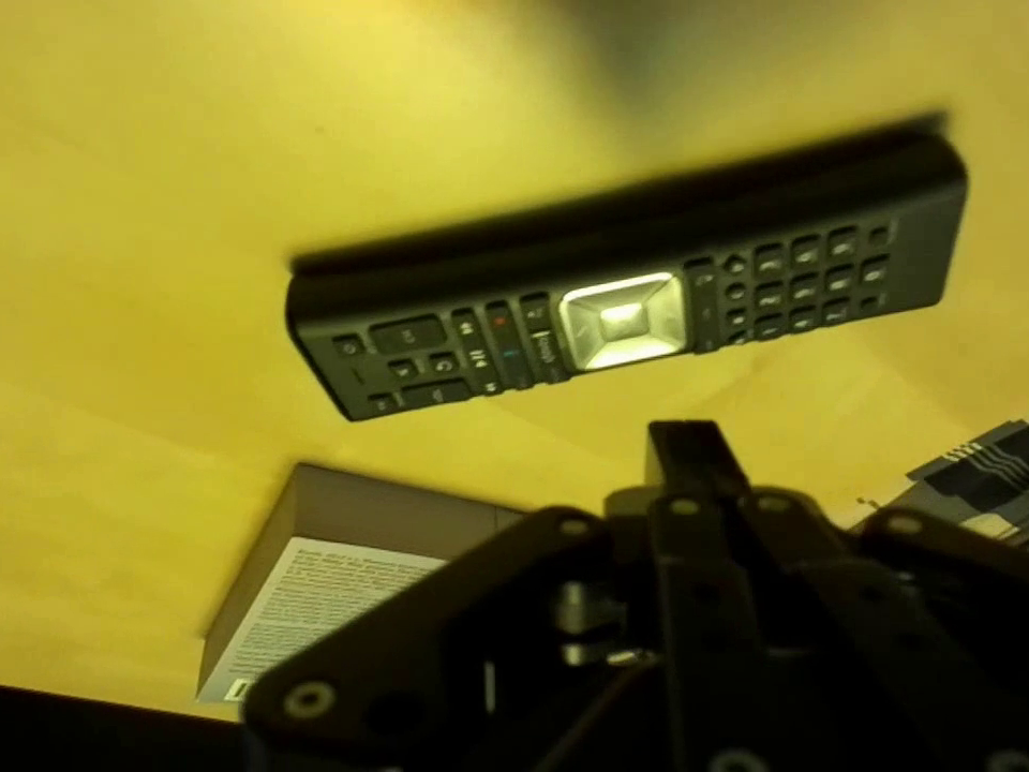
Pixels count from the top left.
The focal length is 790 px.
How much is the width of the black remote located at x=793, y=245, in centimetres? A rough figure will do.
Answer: 5 centimetres
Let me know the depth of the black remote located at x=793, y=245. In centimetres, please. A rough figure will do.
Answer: 21 centimetres
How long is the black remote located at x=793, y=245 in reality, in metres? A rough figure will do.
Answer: 0.18 metres
